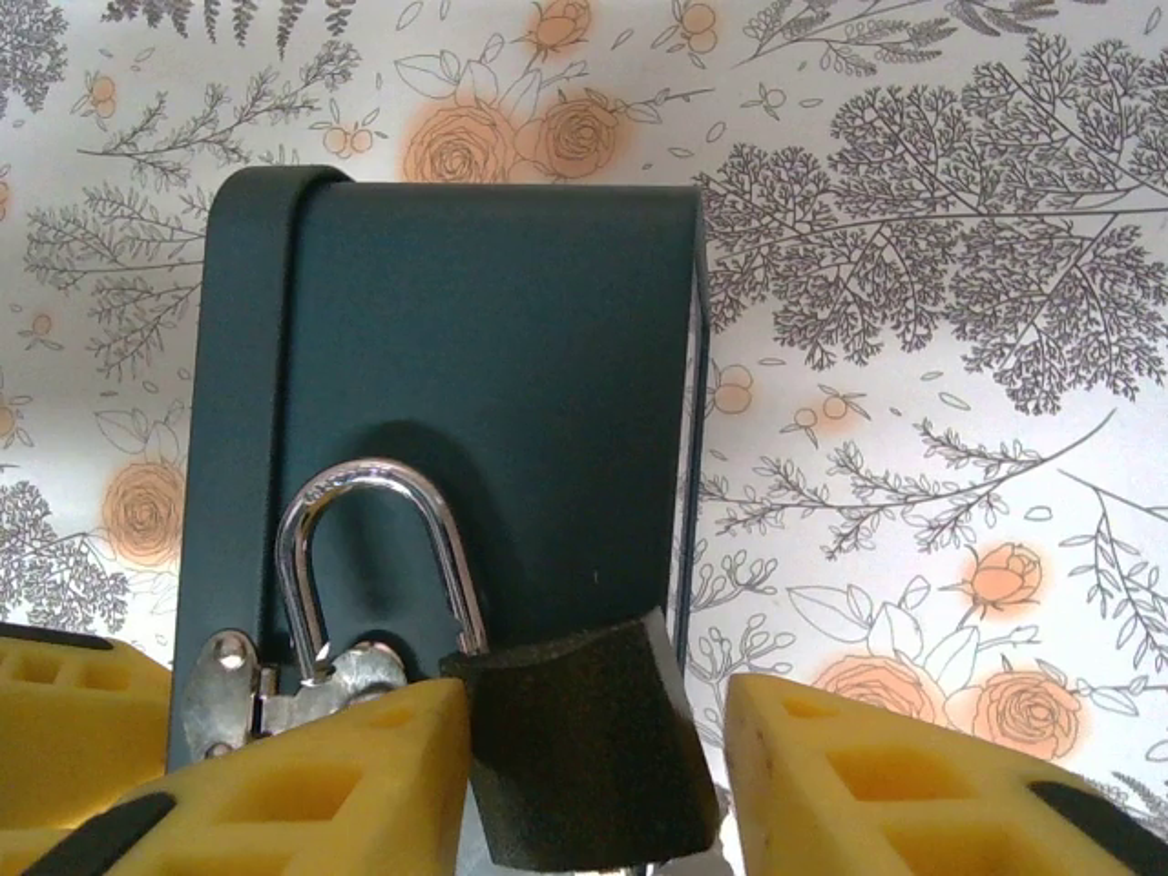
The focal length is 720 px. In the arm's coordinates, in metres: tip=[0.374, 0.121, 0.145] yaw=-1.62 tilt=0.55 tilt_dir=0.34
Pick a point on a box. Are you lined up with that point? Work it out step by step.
Box: at (493, 329)
Spot straight below the gripper: (603, 701)
Offset right in the image ≈ -0.015 m
Offset up in the image ≈ 0.052 m
Image right, in the arm's axes = (cos(yaw), sin(yaw)) = (cos(-1.62), sin(-1.62)) = (-0.049, -0.999)
Image up, in the arm's axes = (-sin(yaw), cos(yaw)) = (0.999, -0.049)
Move = offset right · image right + offset up · image up = -0.015 · (-0.049, -0.999) + 0.052 · (0.999, -0.049) = (0.053, 0.012) m
New position = tip + move = (0.374, 0.121) + (0.053, 0.012) = (0.427, 0.133) m
Distance to move = √(0.053² + 0.012²) = 0.054 m
Lined up (within 0.02 m)? 0.054 ≥ 0.02, so no
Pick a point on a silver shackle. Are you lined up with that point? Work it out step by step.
Silver shackle: at (375, 548)
Spot straight below the gripper: (603, 701)
Offset right in the image ≈ -0.034 m
Offset up in the image ≈ 0.020 m
Image right, in the arm's axes = (cos(yaw), sin(yaw)) = (cos(-1.62), sin(-1.62)) = (-0.049, -0.999)
Image up, in the arm's axes = (-sin(yaw), cos(yaw)) = (0.999, -0.049)
Move = offset right · image right + offset up · image up = -0.034 · (-0.049, -0.999) + 0.020 · (0.999, -0.049) = (0.022, 0.033) m
New position = tip + move = (0.374, 0.121) + (0.022, 0.033) = (0.396, 0.154) m
Distance to move = √(0.022² + 0.033²) = 0.040 m
Lined up (within 0.02 m)? 0.040 ≥ 0.02, so no
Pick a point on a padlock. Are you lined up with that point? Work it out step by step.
Padlock: at (559, 741)
Spot straight below the gripper: (603, 701)
Offset right in the image ≈ -0.006 m
Offset up in the image ≈ -0.005 m
Image right, in the arm's axes = (cos(yaw), sin(yaw)) = (cos(-1.62), sin(-1.62)) = (-0.049, -0.999)
Image up, in the arm's axes = (-sin(yaw), cos(yaw)) = (0.999, -0.049)
Move = offset right · image right + offset up · image up = -0.006 · (-0.049, -0.999) + (-0.005) · (0.999, -0.049) = (-0.005, 0.006) m
New position = tip + move = (0.374, 0.121) + (-0.005, 0.006) = (0.369, 0.127) m
Distance to move = √((-0.005)² + 0.006²) = 0.008 m
Lined up (within 0.02 m)? 0.008 < 0.02, so yes
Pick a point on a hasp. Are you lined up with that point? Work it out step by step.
Hasp: at (334, 694)
Spot straight below the gripper: (603, 701)
Offset right in the image ≈ -0.039 m
Offset up in the image ≈ -0.001 m
Image right, in the arm's axes = (cos(yaw), sin(yaw)) = (cos(-1.62), sin(-1.62)) = (-0.049, -0.999)
Image up, in the arm's axes = (-sin(yaw), cos(yaw)) = (0.999, -0.049)
Move = offset right · image right + offset up · image up = -0.039 · (-0.049, -0.999) + (-0.001) · (0.999, -0.049) = (0.001, 0.039) m
New position = tip + move = (0.374, 0.121) + (0.001, 0.039) = (0.375, 0.160) m
Distance to move = √(0.001² + 0.039²) = 0.039 m
Lined up (within 0.02 m)? 0.039 ≥ 0.02, so no
